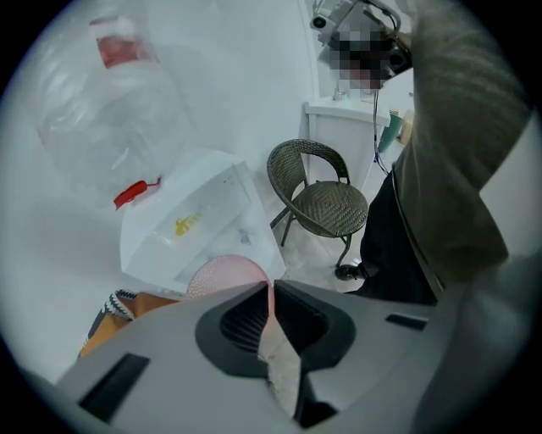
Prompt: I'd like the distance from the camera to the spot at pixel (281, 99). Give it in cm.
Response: Around 53.1 cm.

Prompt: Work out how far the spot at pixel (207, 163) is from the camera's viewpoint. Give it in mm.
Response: It's about 229 mm away.

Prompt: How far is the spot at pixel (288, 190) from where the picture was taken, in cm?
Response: Around 67.2 cm.

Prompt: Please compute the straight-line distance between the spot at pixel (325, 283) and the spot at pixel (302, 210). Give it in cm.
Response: ~54.3 cm

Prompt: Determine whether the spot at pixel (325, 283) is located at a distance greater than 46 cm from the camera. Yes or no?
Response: yes

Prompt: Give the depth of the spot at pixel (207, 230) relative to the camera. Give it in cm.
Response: Somewhere near 23.0 cm.

